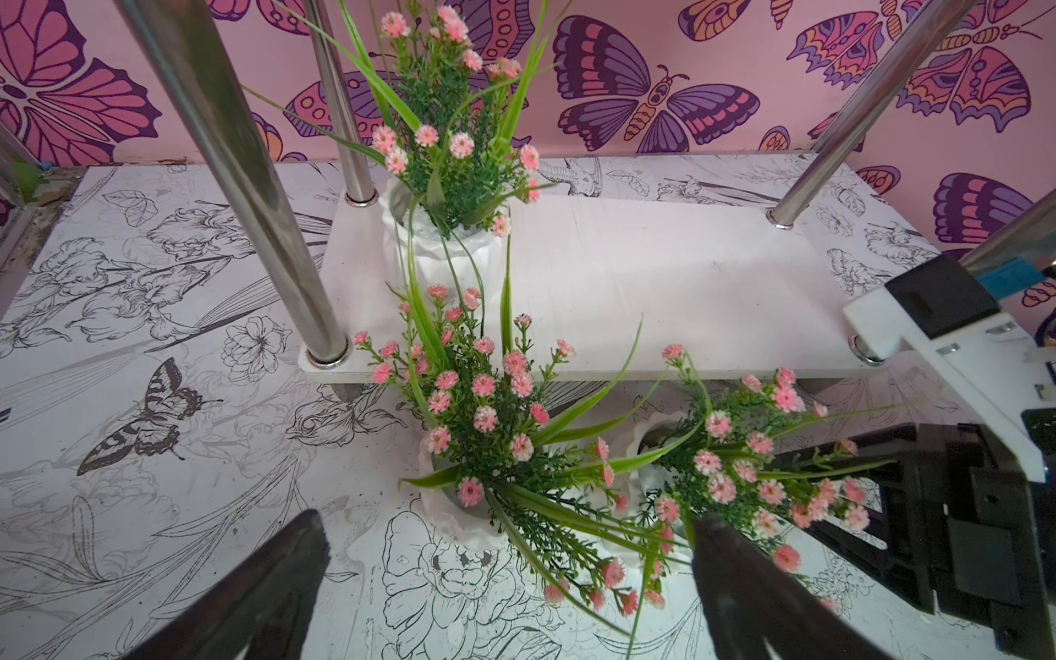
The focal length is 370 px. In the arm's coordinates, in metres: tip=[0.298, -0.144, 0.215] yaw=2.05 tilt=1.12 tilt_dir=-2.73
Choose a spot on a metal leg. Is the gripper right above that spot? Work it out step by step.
Metal leg: pixel (174, 28)
Where the gripper would land: (470, 586)
Offset right in the image ≈ -0.111 m
Offset up in the image ≈ 0.120 m
Image right, in the arm's axes = (cos(yaw), sin(yaw)) = (cos(2.05), sin(2.05)) = (-0.461, 0.887)
Image up, in the arm's axes = (-sin(yaw), cos(yaw)) = (-0.887, -0.461)
Move = offset right × image right + offset up × image up = -0.111 × (-0.461, 0.887) + 0.120 × (-0.887, -0.461) = (-0.055, -0.154) m
New position = tip + move = (0.298, -0.144) + (-0.055, -0.154) = (0.243, -0.298) m
Distance to move = √((-0.055)² + (-0.154)²) = 0.164 m
Lined up (within 0.02 m)? 0.164 ≥ 0.02, so no
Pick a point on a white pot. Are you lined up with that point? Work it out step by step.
White pot: pixel (485, 248)
Where the gripper would land: (470, 586)
Offset right in the image ≈ -0.007 m (measured in the arm's xy plane; from this camera angle, the point appears right of the landing spot)
Offset up in the image ≈ 0.167 m
Image right, in the arm's axes = (cos(yaw), sin(yaw)) = (cos(2.05), sin(2.05)) = (-0.461, 0.887)
Image up, in the arm's axes = (-sin(yaw), cos(yaw)) = (-0.887, -0.461)
Move = offset right × image right + offset up × image up = -0.007 × (-0.461, 0.887) + 0.167 × (-0.887, -0.461) = (-0.145, -0.083) m
New position = tip + move = (0.298, -0.144) + (-0.145, -0.083) = (0.153, -0.227) m
Distance to move = √((-0.145)² + (-0.083)²) = 0.167 m
Lined up (within 0.02 m)? 0.167 ≥ 0.02, so no
